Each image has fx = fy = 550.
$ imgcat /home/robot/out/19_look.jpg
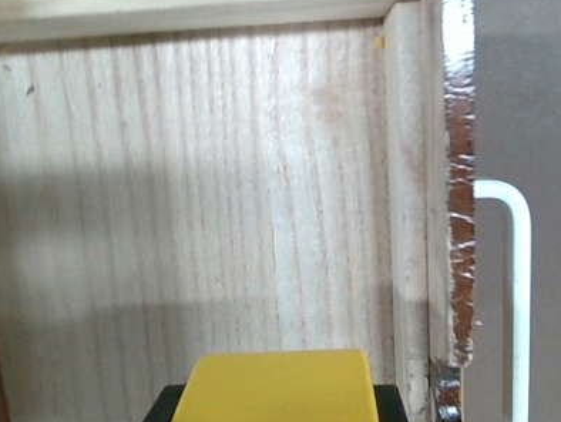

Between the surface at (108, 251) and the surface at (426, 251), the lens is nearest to the surface at (426, 251).
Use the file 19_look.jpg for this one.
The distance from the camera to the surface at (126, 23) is 219 millimetres.
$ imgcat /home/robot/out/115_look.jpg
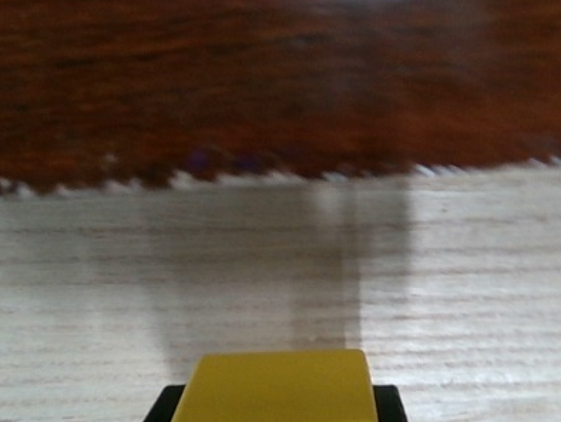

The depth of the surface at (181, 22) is 84 millimetres.
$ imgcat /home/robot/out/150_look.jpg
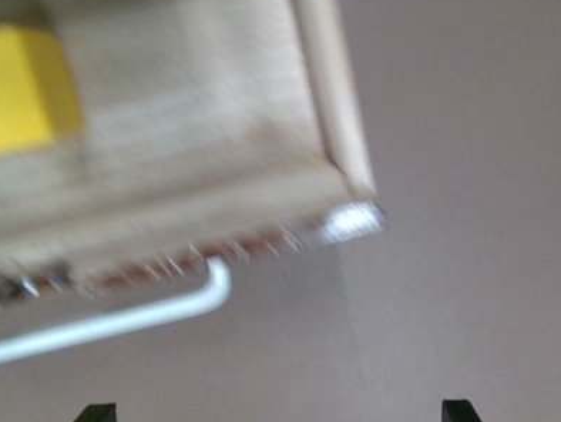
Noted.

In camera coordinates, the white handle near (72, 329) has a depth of 431 millimetres.
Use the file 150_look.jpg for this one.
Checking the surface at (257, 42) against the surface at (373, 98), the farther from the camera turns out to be the surface at (373, 98).
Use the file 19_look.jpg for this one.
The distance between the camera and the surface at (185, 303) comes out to 267 millimetres.
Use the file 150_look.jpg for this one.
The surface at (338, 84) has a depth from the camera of 250 millimetres.
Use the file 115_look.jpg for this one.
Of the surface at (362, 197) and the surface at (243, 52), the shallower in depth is the surface at (243, 52).
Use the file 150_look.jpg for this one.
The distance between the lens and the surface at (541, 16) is 404 millimetres.
